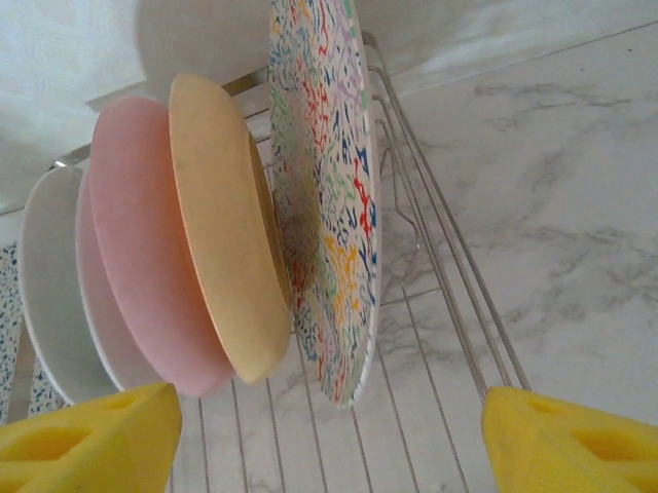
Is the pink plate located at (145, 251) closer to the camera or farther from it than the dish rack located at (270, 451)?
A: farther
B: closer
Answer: B: closer
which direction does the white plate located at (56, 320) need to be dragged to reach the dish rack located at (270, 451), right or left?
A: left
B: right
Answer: B: right
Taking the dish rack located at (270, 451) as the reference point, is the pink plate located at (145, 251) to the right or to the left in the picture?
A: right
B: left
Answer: B: left
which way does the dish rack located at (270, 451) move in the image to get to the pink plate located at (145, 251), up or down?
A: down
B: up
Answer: B: up
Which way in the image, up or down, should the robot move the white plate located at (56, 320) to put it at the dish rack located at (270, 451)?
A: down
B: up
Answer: A: down
